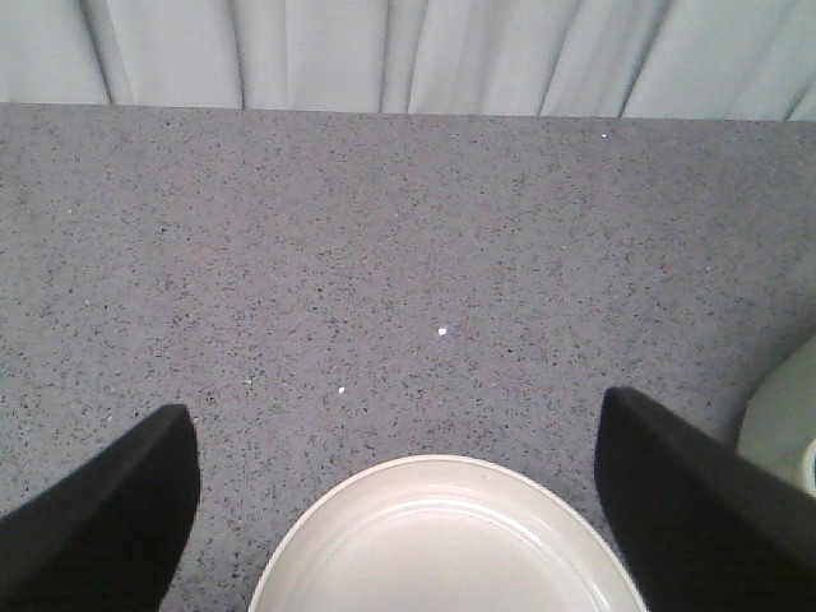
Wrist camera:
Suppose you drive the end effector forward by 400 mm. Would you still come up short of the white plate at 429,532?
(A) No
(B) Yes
A
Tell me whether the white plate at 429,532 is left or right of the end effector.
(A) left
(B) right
B
